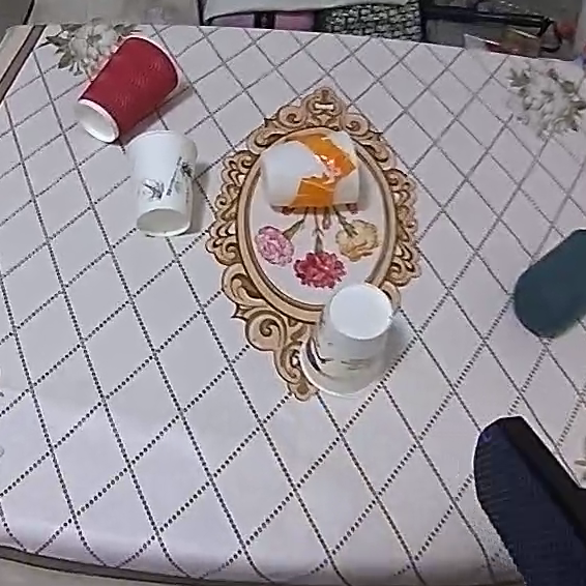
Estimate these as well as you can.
If I put my fingers on the right side of the white paper cup at (159, 160), from the camera's view, are they between the white paper cup at (159, 160) and the white mug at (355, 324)? -> yes
Which half of a mirrored copy of this photo contains the white paper cup at (159, 160), left or right? -> right
Would a person facing the camera need to reach to their left to get the red cup at (137, 81)? -> no
Gust hitting the red cup at (137, 81) on its outward-facing side: would it move left or right in the photo? -> right
Considering only the red cup at (137, 81) and the white mug, is the white mug in the foreground or the background? -> the foreground
Treating the picture as a map oriented with north at the top, which is further south: the white mug or the white paper cup at (159, 160)? -> the white mug
